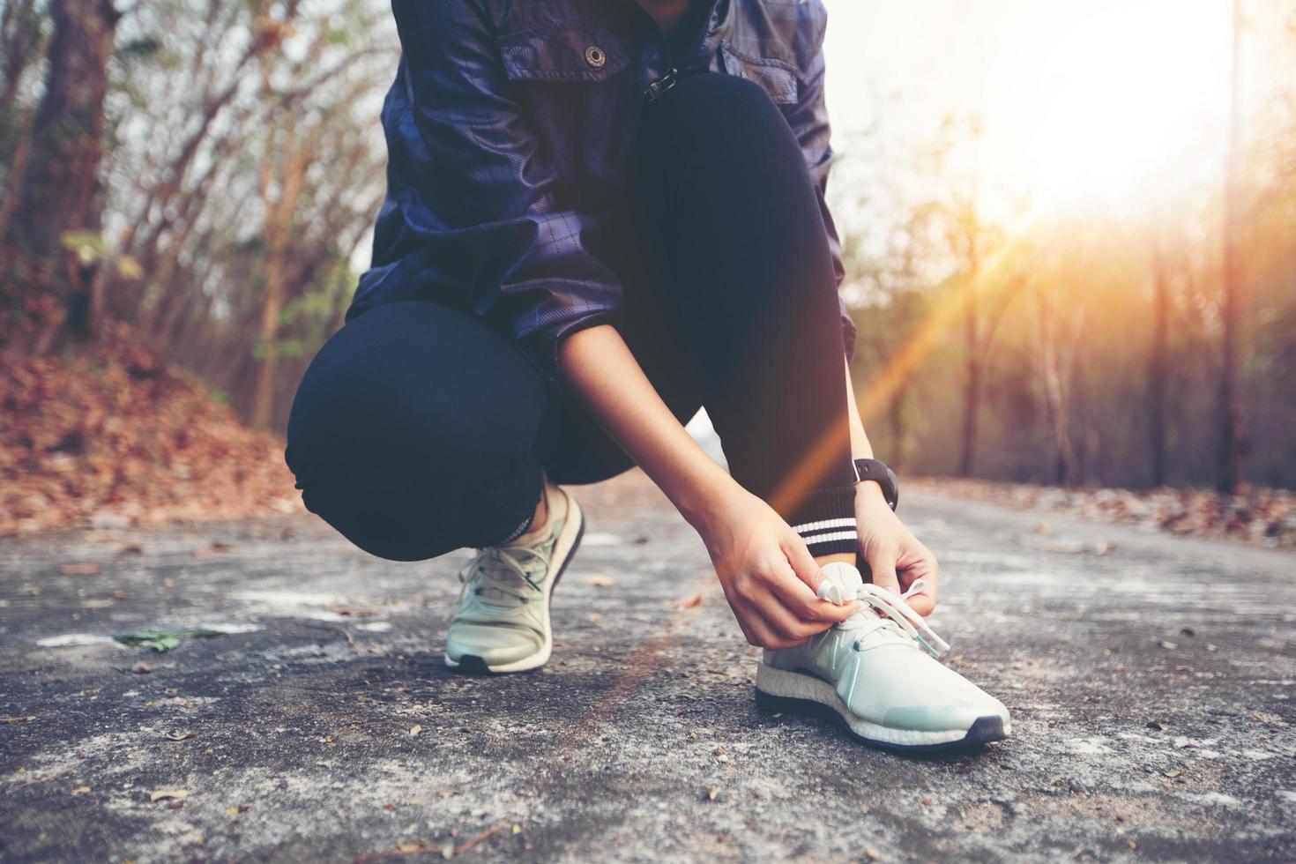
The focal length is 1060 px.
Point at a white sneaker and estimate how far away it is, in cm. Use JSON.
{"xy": [880, 674], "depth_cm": 84.5}
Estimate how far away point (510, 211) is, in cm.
90.3
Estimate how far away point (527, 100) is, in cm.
96.1
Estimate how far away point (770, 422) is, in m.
0.886
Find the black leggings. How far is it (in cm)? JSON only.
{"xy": [683, 314], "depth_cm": 95.3}
